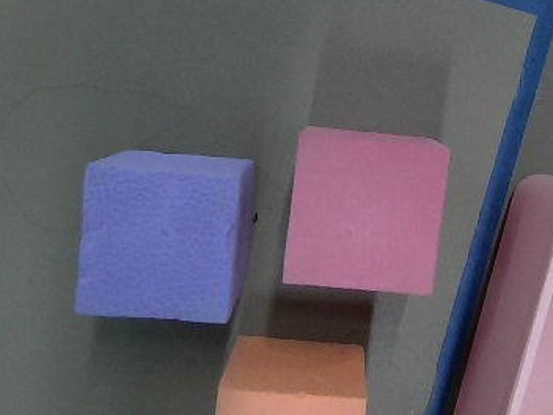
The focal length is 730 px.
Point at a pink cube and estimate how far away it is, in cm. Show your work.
Position in the image: (369, 187)
Opposite edges: (358, 289), (374, 134)
Span in the image = √((374 - 358)² + (289 - 134)²) = 156 px
True span ≈ 6.1 cm
Depth = focal length × true span / span in the image = 730 × 6.1 / 156 = 28.5 cm
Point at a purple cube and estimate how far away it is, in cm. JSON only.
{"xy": [167, 230], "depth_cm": 27.9}
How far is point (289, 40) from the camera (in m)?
0.336
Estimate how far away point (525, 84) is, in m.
0.345
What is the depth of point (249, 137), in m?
0.338
